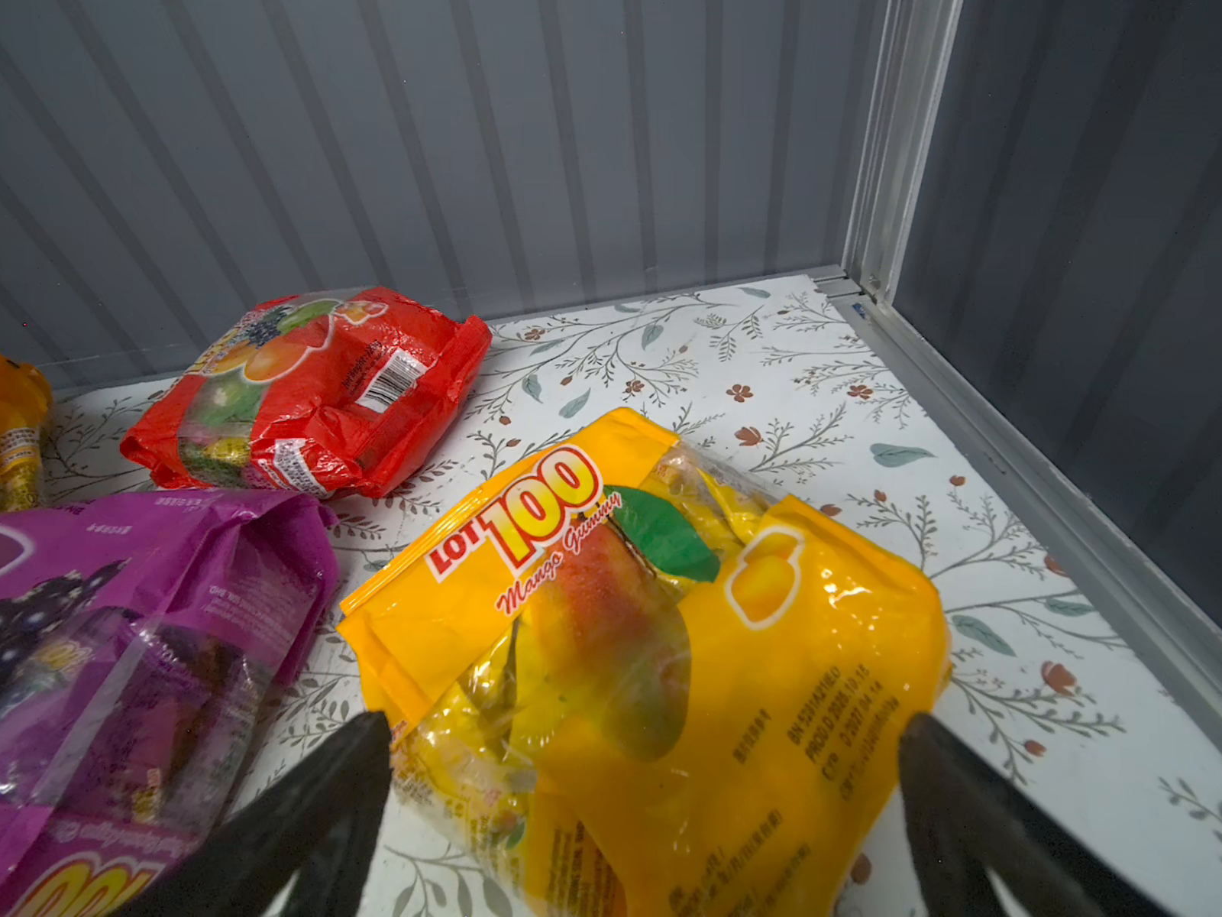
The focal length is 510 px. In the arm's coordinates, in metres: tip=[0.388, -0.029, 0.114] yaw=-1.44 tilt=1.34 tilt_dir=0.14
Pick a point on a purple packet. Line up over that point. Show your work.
Purple packet: at (128, 613)
Spot straight below the gripper: (649, 813)
Offset right in the image: about -0.172 m
Offset up in the image: about 0.059 m
Image right, in the arm's axes = (cos(yaw), sin(yaw)) = (cos(-1.44), sin(-1.44)) = (0.130, -0.991)
Image up, in the arm's axes = (-sin(yaw), cos(yaw)) = (0.991, 0.130)
Move = offset right * image right + offset up * image up = -0.172 * (0.130, -0.991) + 0.059 * (0.991, 0.130) = (0.036, 0.178) m
Goal = tip + move = (0.388, -0.029) + (0.036, 0.178) = (0.424, 0.149) m
Length of the move = sqrt(0.036^2 + 0.178^2) = 0.182 m
Already lined up (within 0.02 m)? 0.182 >= 0.02, so no
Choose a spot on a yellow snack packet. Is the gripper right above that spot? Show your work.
Yellow snack packet: at (652, 663)
Spot straight below the gripper: (649, 813)
Offset right in the image: about 0.002 m
Offset up in the image: about 0.031 m
Image right, in the arm's axes = (cos(yaw), sin(yaw)) = (cos(-1.44), sin(-1.44)) = (0.130, -0.991)
Image up, in the arm's axes = (-sin(yaw), cos(yaw)) = (0.991, 0.130)
Move = offset right * image right + offset up * image up = 0.002 * (0.130, -0.991) + 0.031 * (0.991, 0.130) = (0.031, 0.002) m
Goal = tip + move = (0.388, -0.029) + (0.031, 0.002) = (0.419, -0.027) m
Length of the move = sqrt(0.031^2 + 0.002^2) = 0.031 m
Lined up (within 0.02 m)? 0.031 >= 0.02, so no
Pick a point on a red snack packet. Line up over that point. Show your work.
Red snack packet: at (316, 406)
Spot straight below the gripper: (649, 813)
Offset right in the image: about -0.171 m
Offset up in the image: about 0.181 m
Image right, in the arm's axes = (cos(yaw), sin(yaw)) = (cos(-1.44), sin(-1.44)) = (0.130, -0.991)
Image up, in the arm's axes = (-sin(yaw), cos(yaw)) = (0.991, 0.130)
Move = offset right * image right + offset up * image up = -0.171 * (0.130, -0.991) + 0.181 * (0.991, 0.130) = (0.157, 0.193) m
Goal = tip + move = (0.388, -0.029) + (0.157, 0.193) = (0.545, 0.164) m
Length of the move = sqrt(0.157^2 + 0.193^2) = 0.249 m
Already lined up (within 0.02 m)? 0.249 >= 0.02, so no
